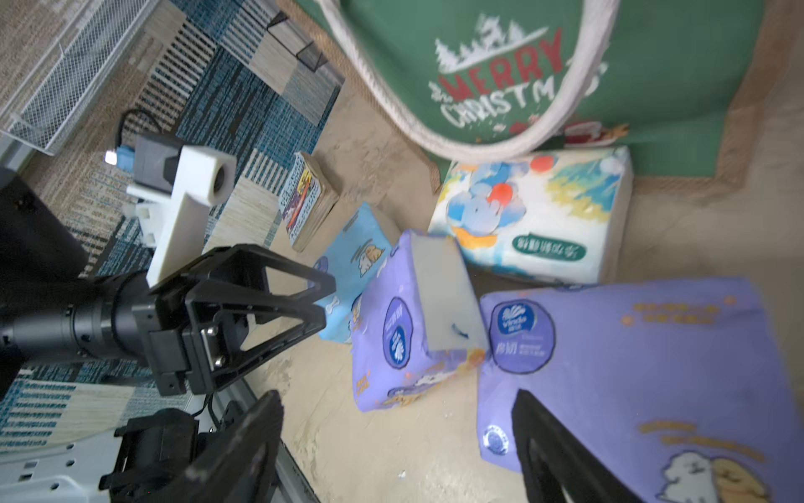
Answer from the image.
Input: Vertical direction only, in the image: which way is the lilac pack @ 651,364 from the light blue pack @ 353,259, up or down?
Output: Down.
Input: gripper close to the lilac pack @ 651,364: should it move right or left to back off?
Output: Left.
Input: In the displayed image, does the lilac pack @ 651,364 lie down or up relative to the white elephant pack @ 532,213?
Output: Down.
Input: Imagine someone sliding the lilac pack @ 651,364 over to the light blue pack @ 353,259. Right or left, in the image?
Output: Left.
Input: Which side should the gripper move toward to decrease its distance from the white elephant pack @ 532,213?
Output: Right.
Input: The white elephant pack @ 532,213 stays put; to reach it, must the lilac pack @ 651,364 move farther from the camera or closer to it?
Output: Farther.
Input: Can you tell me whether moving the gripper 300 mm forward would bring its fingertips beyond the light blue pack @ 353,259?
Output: Yes.
